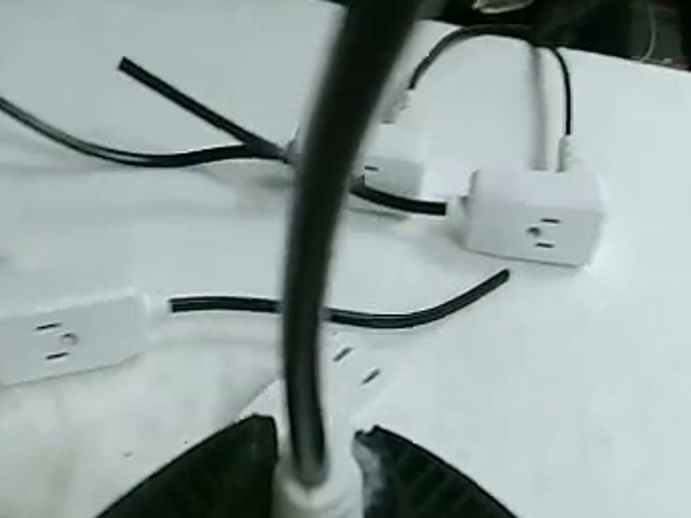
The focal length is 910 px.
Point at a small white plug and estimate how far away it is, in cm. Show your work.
Position in the image: (524, 214)
Opposite edges: (464, 204), (603, 213)
Apparent size = √((603 - 464)² + (213 - 204)²) = 139 px
Actual size ≈ 4.9 cm
Distance = focal length · actual size / apparent size = 910 · 4.9 / 139 = 32.1 cm
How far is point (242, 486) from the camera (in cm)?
11.6
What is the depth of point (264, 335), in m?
0.309
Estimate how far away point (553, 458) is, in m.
0.286
